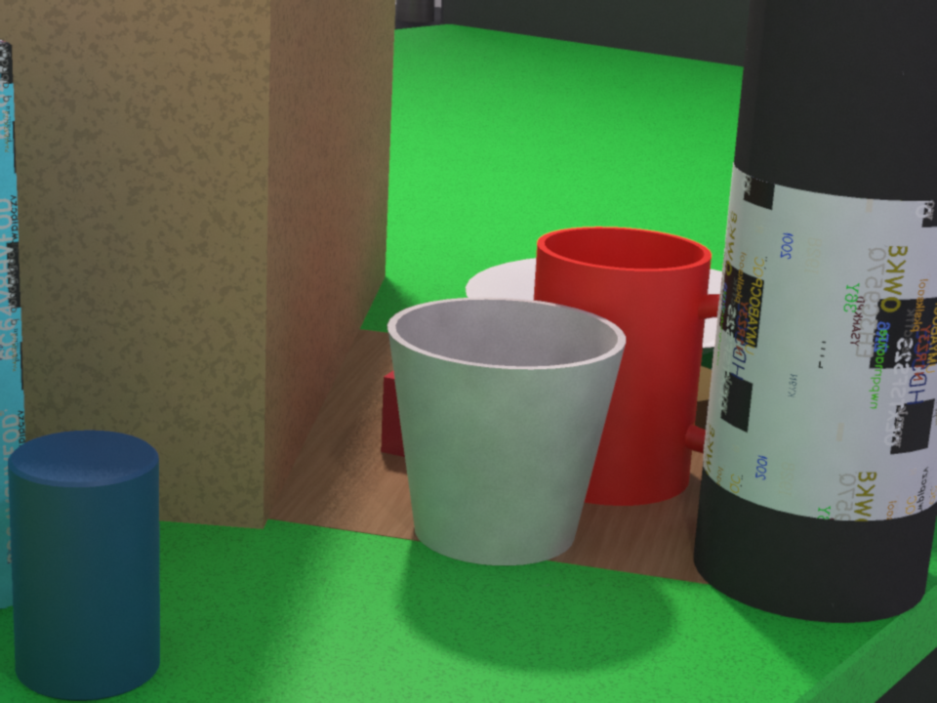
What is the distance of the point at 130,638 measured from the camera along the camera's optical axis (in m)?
0.516

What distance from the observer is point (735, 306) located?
1.925ft

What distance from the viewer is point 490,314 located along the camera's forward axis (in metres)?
0.669

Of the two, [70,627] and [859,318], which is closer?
[70,627]

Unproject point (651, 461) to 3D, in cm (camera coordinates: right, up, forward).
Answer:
(7.6, -4.5, 68.2)

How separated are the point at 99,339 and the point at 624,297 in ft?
0.673

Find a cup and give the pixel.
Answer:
(501, 423)

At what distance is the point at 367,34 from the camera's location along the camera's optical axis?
2.772ft

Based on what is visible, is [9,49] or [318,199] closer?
[9,49]

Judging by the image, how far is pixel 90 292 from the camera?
0.621 m

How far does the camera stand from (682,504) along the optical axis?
69.0cm

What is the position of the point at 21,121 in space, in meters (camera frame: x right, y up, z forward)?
(-0.163, 0.084, 0.603)

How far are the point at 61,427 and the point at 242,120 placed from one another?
142 mm

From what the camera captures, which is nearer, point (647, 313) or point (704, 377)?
point (647, 313)

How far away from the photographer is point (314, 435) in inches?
29.25

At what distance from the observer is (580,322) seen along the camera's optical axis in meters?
0.658

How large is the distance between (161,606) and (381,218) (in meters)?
0.422

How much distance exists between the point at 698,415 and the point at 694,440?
0.230ft
